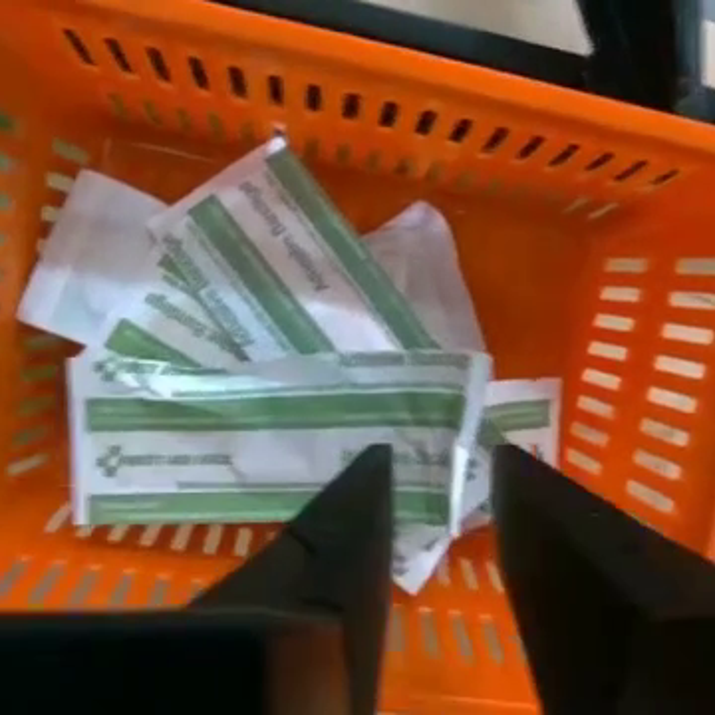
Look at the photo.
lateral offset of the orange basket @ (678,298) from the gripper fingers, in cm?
5 centimeters right
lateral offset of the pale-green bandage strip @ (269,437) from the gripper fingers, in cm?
4 centimeters left
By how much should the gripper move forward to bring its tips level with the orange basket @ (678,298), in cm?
roughly 4 centimeters
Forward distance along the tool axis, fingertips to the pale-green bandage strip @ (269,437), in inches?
roughly 1 inch
